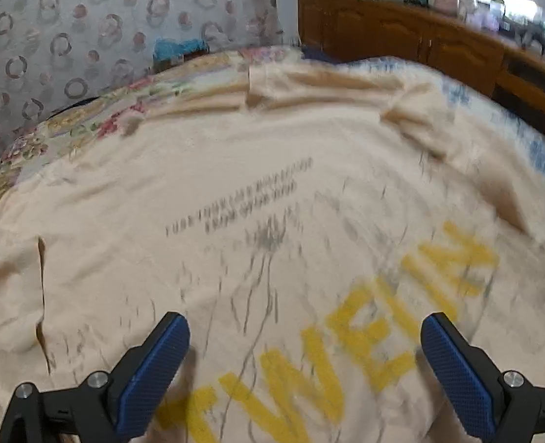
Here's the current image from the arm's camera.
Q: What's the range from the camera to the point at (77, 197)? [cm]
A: 19.5 centimetres from the camera.
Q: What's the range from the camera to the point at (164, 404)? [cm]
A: 10.3 centimetres from the camera.
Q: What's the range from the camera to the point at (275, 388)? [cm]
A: 10.7 centimetres from the camera.
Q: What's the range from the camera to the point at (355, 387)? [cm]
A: 10.1 centimetres from the camera.
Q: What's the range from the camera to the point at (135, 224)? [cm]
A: 17.3 centimetres from the camera.
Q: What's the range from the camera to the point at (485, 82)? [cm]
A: 90.6 centimetres from the camera.
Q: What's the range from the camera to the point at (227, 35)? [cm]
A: 169.0 centimetres.
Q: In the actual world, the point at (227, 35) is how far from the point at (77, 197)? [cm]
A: approx 192.0 centimetres
